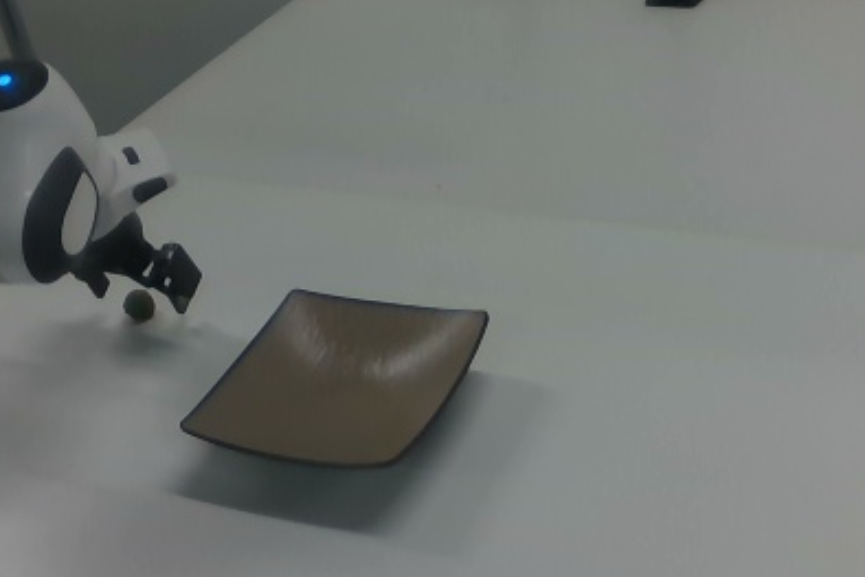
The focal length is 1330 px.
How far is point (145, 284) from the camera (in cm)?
128.6
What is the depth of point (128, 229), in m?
1.227
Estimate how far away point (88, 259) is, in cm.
122.8
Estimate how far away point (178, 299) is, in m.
1.320
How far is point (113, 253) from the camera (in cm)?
122.6
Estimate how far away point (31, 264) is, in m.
1.050
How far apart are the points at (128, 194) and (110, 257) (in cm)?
7.8
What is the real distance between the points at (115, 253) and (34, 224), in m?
0.191
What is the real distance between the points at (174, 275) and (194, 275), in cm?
3.7
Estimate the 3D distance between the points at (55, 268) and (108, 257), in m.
0.158
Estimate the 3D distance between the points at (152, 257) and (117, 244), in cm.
4.8
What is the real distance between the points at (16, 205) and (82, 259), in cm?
19.4
